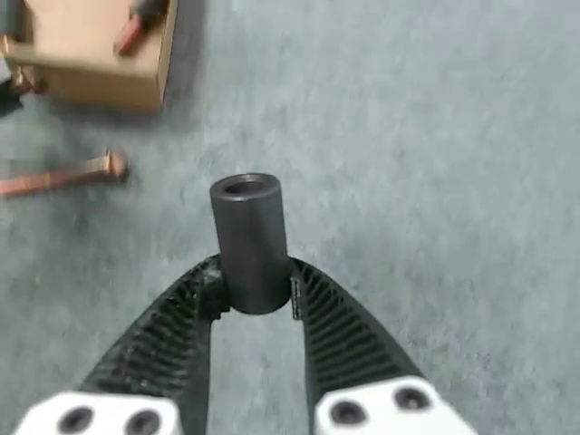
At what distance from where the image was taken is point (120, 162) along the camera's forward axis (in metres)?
0.265

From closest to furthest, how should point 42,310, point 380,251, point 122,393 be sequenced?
point 122,393 < point 42,310 < point 380,251

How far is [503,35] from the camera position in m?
0.372

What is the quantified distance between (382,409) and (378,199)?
22.8 centimetres

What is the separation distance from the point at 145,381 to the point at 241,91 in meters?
0.254

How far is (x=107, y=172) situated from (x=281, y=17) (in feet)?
0.612

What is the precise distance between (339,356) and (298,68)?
27.0cm

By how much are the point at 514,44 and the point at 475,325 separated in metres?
0.258

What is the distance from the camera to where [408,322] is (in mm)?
263

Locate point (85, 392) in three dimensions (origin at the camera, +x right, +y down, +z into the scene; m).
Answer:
(-0.037, 0.034, 0.077)

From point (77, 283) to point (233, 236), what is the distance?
162 mm

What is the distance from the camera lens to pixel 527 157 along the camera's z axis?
0.330 meters

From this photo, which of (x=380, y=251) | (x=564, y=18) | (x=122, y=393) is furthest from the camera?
(x=564, y=18)

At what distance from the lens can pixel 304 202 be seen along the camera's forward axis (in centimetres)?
28.1

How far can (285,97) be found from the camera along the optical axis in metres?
0.309

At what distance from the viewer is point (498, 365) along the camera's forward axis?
265 mm

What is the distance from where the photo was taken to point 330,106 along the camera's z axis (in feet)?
1.028

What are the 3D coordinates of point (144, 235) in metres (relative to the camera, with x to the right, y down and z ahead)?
(-0.086, 0.015, 0.252)

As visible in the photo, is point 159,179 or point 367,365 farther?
point 159,179

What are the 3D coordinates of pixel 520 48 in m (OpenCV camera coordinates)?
(0.211, -0.146, 0.371)

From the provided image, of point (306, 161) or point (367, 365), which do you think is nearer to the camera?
point (367, 365)

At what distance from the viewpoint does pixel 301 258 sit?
266 mm

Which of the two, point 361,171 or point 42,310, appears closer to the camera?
point 42,310
